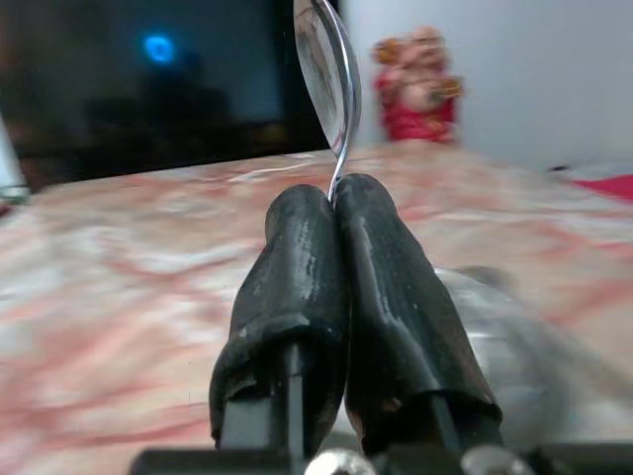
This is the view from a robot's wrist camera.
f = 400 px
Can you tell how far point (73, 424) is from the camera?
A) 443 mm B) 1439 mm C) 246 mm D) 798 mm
C) 246 mm
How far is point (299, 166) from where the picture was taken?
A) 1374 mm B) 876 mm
B) 876 mm
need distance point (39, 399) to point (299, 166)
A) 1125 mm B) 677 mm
B) 677 mm
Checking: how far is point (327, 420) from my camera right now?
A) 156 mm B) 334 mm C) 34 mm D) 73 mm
D) 73 mm
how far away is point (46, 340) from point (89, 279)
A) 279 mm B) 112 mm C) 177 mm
B) 112 mm
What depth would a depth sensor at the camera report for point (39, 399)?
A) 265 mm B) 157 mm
A) 265 mm
